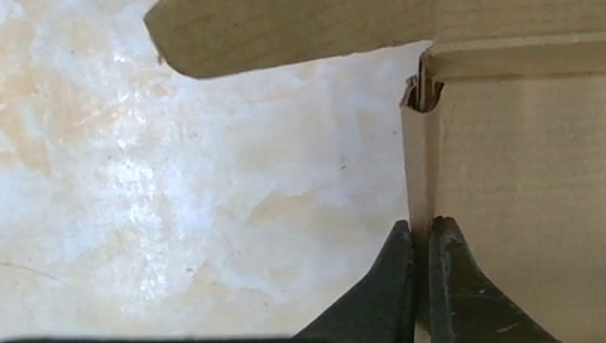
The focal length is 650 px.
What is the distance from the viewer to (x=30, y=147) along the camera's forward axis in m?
0.208

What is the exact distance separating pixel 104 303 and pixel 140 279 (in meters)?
0.014

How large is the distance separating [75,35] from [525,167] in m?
0.133

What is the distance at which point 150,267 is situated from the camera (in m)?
0.209

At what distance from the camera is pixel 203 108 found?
0.642 ft

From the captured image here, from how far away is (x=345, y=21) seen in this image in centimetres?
11.5

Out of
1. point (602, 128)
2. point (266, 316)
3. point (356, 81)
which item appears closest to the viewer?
point (602, 128)

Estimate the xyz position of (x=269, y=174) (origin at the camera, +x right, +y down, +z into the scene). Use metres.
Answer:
(-0.009, 0.001, 0.196)

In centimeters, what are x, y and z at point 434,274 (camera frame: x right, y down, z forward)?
(2.2, 1.7, 10.7)

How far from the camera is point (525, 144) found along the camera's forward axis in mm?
168

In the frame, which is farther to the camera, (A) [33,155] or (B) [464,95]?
(A) [33,155]

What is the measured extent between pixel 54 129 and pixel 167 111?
0.034 metres

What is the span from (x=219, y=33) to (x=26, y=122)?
0.119 metres

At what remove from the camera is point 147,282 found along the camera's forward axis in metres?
0.211

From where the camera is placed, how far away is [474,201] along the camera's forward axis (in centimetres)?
17.5

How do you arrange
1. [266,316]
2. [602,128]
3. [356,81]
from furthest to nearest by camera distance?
[266,316], [356,81], [602,128]

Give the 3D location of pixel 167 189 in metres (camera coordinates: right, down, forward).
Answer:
(-0.039, 0.005, 0.203)

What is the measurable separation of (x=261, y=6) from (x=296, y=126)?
3.35 inches

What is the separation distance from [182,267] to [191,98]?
52 mm

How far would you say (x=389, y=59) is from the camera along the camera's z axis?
18.3cm

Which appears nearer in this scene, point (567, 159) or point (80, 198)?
point (567, 159)

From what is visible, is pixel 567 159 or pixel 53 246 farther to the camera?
pixel 53 246

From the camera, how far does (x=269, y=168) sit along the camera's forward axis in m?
0.196
